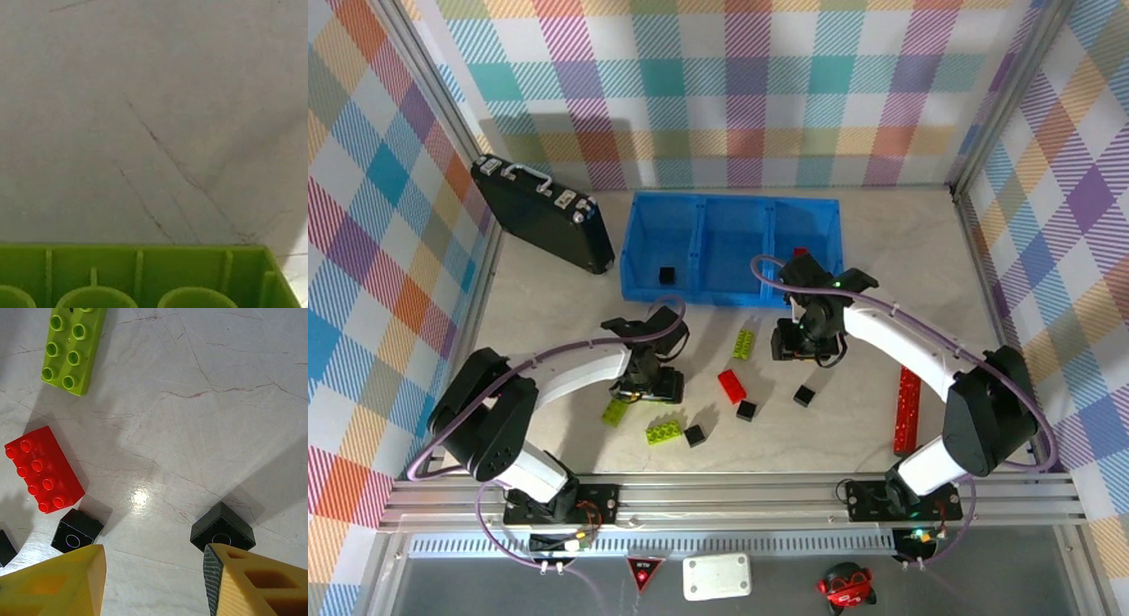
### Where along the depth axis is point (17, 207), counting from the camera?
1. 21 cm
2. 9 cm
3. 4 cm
2

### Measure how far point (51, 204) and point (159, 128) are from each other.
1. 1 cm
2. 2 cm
2

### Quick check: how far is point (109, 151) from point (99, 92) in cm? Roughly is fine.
1 cm

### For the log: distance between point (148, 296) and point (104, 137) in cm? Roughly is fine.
3 cm

